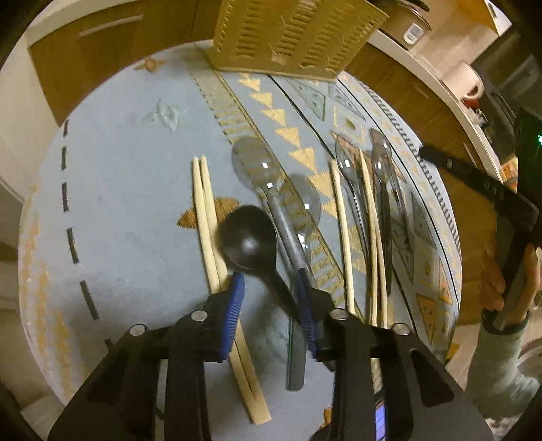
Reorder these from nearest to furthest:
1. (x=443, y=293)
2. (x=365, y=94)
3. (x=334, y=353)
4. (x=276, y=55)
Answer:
(x=334, y=353) < (x=276, y=55) < (x=443, y=293) < (x=365, y=94)

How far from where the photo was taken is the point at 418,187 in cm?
24.4

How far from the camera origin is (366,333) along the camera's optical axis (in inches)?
2.56

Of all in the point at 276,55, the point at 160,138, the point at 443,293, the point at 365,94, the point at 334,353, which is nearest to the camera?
the point at 334,353

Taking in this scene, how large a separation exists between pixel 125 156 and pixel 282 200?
13.1cm

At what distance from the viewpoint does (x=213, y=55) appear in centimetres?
17.7

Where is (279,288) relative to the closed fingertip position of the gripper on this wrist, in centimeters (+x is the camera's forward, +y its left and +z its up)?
(0.7, -0.7, -0.9)

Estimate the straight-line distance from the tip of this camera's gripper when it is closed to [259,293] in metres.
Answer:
0.013

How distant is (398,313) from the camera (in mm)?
167

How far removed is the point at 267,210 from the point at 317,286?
6.7cm

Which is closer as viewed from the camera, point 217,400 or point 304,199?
point 217,400

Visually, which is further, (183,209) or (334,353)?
(183,209)

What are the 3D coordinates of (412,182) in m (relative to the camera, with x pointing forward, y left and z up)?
(0.240, -0.200, 0.060)

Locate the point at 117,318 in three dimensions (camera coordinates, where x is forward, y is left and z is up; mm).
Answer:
(95, 97, -58)

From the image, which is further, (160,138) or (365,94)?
(365,94)

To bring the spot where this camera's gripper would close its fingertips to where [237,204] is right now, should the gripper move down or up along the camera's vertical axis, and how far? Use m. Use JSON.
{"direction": "up", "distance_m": 0.050}

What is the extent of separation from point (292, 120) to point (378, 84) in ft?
1.995

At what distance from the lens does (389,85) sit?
1.717ft

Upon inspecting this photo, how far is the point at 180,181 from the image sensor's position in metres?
0.137

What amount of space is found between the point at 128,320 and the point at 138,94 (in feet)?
0.656

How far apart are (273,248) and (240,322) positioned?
53 mm

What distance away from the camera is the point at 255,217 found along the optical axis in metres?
0.128

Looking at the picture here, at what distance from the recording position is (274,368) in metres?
0.119

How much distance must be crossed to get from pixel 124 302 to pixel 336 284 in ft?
0.501

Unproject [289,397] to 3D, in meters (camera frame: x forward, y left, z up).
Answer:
(0.113, -0.013, -0.125)

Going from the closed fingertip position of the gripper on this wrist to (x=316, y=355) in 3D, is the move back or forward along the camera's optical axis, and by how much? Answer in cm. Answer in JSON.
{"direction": "back", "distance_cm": 6.5}

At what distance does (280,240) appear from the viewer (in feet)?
0.489
